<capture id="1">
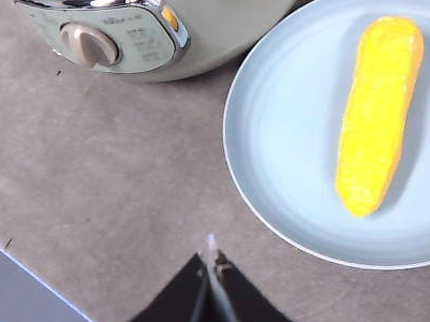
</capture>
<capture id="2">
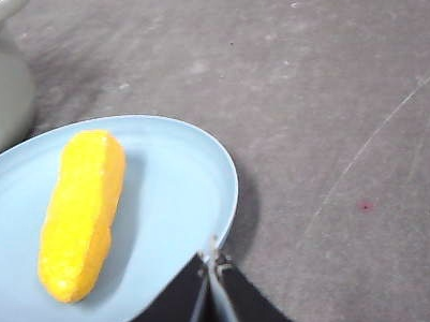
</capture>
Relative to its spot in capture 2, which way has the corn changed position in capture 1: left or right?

right

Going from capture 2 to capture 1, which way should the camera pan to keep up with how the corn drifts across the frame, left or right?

right

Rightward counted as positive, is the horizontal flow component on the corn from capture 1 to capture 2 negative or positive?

negative

